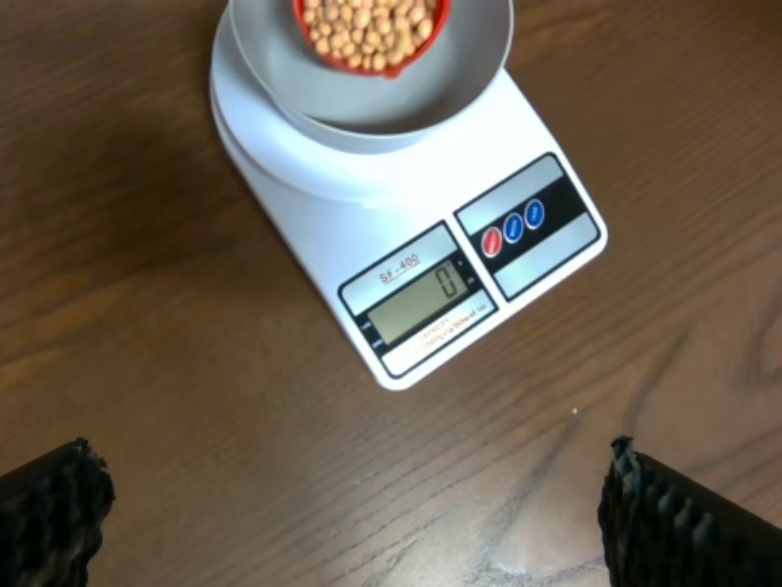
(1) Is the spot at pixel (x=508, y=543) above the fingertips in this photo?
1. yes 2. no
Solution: 2
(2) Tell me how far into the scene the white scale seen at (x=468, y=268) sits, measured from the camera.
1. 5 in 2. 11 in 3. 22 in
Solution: 2
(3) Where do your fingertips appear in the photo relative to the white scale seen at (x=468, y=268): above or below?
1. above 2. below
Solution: 2
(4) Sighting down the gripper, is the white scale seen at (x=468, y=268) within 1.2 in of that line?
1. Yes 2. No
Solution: 2
